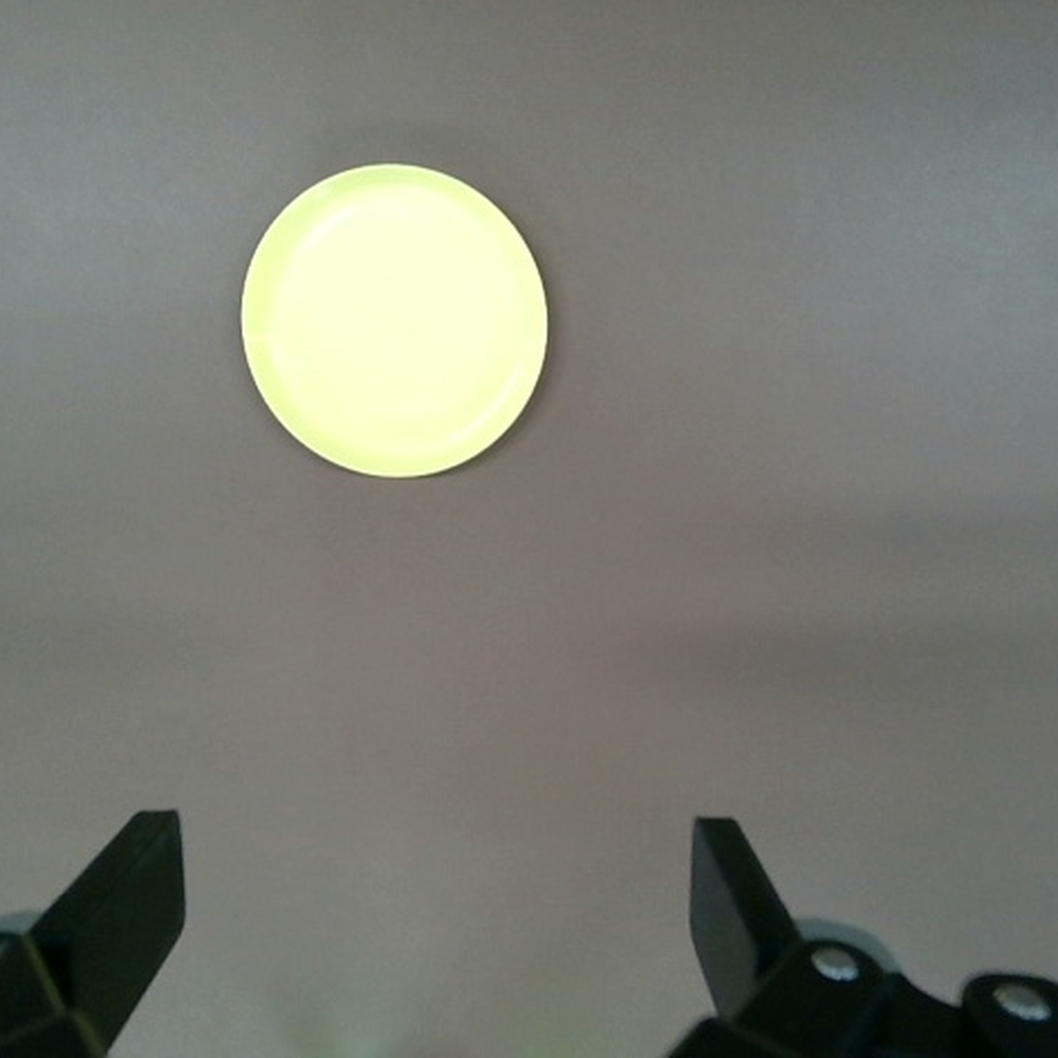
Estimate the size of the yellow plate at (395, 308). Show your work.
Real span ~ 18.7 cm
Edge pixels: (394, 164), (394, 476)
Apparent span = 476 - 164 = 312 px
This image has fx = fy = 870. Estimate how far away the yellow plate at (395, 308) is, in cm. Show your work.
Distance from the camera = focal length * real span / apparent span = 870 * 18.7 / 312 = 52.1 cm
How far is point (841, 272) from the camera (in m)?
0.53
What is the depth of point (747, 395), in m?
0.55
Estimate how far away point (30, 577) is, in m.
0.58
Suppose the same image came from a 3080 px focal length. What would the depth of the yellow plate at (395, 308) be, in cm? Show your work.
Distance from the camera = focal length * real span / apparent span = 3080 * 18.7 / 312 = 184.6 cm
